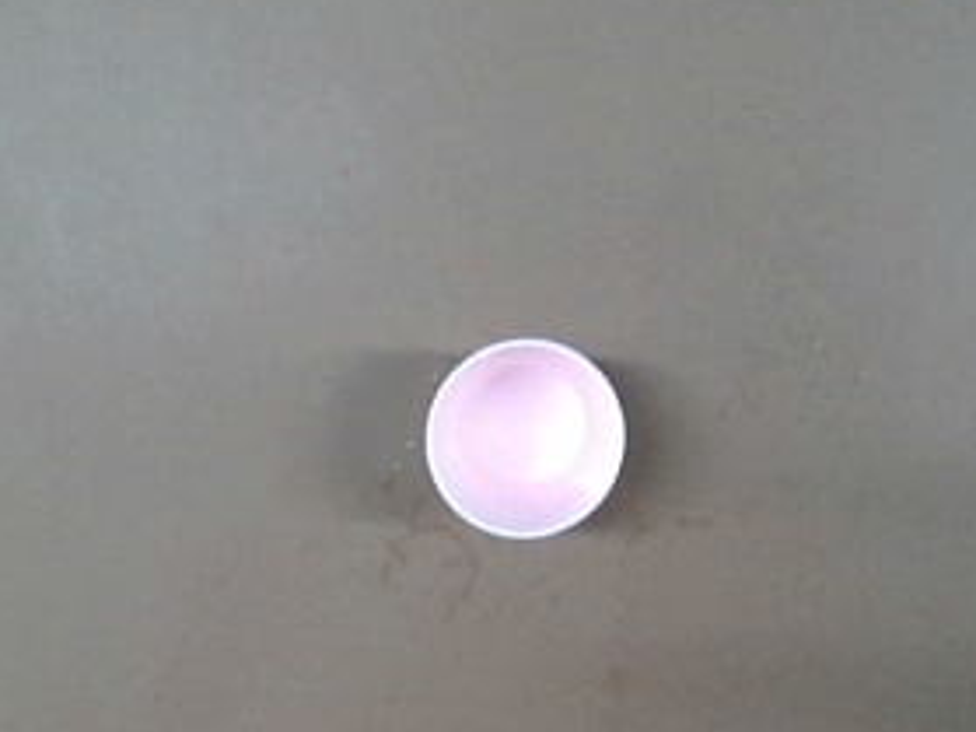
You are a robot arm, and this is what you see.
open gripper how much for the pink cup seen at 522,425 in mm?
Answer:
Approx. 82 millimetres.
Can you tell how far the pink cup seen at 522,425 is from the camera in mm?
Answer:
Approx. 584 millimetres.
